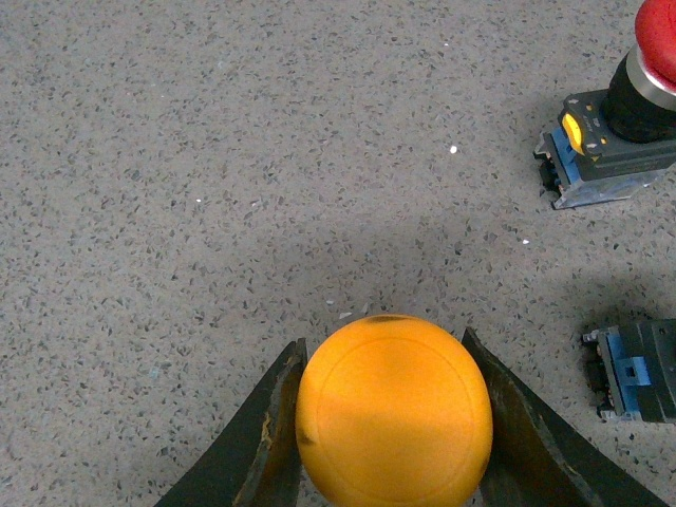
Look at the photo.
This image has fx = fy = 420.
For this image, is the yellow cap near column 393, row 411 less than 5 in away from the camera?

Yes

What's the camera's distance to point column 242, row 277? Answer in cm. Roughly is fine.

Approximately 17 cm

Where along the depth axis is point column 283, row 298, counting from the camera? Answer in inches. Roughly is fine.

Approximately 7 in

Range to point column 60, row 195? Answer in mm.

Approximately 189 mm

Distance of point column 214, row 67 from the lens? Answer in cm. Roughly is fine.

Approximately 21 cm

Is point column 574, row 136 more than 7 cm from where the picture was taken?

Yes

